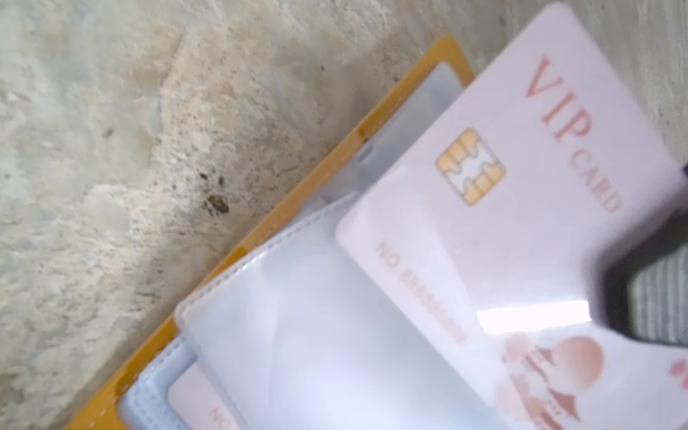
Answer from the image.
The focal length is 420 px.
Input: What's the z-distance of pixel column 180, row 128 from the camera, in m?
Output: Approx. 0.102m.
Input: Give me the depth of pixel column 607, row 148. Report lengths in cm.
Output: Approx. 9.5cm.
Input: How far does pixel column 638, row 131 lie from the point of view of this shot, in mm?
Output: Approx. 96mm.
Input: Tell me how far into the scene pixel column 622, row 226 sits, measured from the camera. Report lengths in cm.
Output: Approx. 9.8cm.
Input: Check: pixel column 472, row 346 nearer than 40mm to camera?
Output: No.
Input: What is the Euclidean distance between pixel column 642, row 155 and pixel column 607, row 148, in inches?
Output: Approx. 0.3in.
